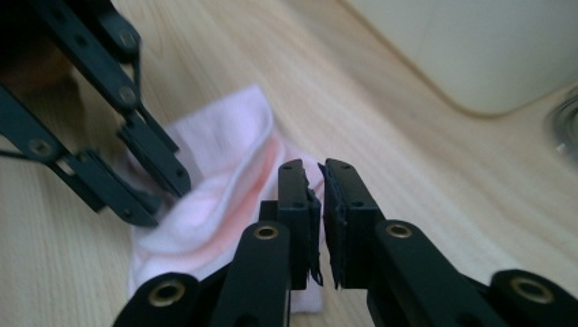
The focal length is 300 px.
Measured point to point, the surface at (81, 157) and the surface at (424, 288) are 11.9 cm apart.
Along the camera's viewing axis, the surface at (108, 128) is 17.2 cm out.
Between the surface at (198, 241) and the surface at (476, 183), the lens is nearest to the surface at (198, 241).
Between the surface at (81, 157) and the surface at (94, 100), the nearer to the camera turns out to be the surface at (81, 157).
